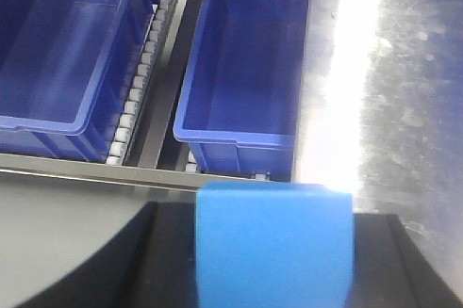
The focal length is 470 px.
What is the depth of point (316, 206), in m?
0.096
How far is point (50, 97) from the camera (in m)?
0.962
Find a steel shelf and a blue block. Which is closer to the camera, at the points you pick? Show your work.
Steel shelf: at (64, 166), depth ≈ 91.9 cm
Blue block: at (275, 267), depth ≈ 9.6 cm
Depths: 9.6 < 91.9
Closer to the camera: blue block
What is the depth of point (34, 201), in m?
1.055
